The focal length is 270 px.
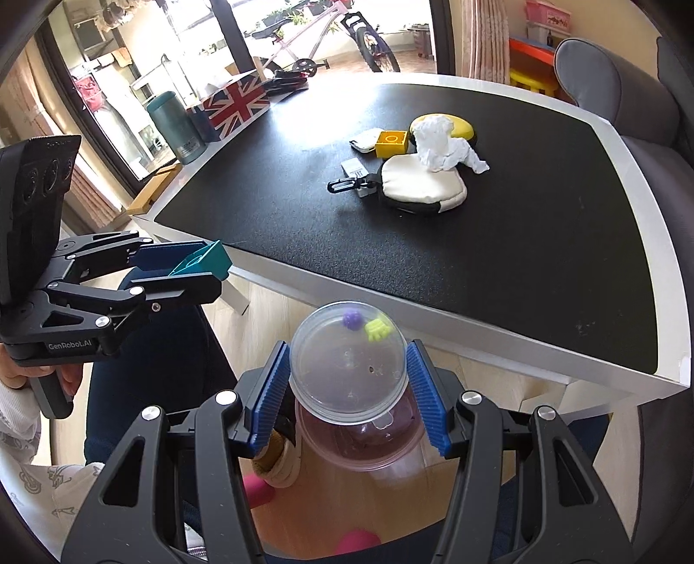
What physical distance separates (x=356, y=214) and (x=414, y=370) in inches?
6.47

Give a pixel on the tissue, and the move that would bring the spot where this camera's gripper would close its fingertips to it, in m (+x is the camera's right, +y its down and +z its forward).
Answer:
[443,145], offset (0.087, -0.160, 0.080)

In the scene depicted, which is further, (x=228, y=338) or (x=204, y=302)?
(x=228, y=338)

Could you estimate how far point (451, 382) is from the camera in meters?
0.086

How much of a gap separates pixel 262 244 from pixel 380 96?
1.141 feet

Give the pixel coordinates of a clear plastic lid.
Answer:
[347, 369]

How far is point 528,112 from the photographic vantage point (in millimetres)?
293

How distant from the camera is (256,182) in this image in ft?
0.998

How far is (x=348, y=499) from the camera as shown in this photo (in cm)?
44.2

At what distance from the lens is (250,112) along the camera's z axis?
0.462 meters

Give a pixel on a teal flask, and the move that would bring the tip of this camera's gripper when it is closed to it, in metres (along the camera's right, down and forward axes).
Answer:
[176,128], offset (-0.318, -0.321, 0.231)

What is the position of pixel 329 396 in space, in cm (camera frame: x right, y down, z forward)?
(-0.7, 4.8, 10.5)

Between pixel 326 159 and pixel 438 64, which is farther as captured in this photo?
pixel 438 64

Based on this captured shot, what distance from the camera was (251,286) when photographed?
811 millimetres

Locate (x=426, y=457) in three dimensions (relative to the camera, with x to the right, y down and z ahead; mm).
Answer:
(171, 376, 463)

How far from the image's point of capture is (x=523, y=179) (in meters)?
0.217

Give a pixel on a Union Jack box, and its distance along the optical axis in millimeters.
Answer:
(234, 104), 420 millimeters

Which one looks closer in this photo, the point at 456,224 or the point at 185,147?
the point at 456,224

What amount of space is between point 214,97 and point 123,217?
1.776 m

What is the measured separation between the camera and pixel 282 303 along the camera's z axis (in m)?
0.752

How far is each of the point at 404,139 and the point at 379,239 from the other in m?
0.124
